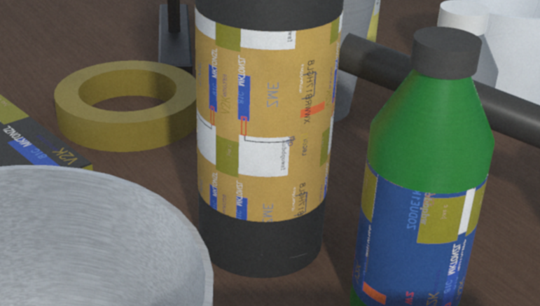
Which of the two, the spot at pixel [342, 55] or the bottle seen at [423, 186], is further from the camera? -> The spot at pixel [342, 55]
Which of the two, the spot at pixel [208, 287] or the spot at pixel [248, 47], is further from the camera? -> The spot at pixel [248, 47]
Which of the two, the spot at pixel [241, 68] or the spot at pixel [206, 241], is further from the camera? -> The spot at pixel [206, 241]
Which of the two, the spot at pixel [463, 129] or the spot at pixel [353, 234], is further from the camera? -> The spot at pixel [353, 234]
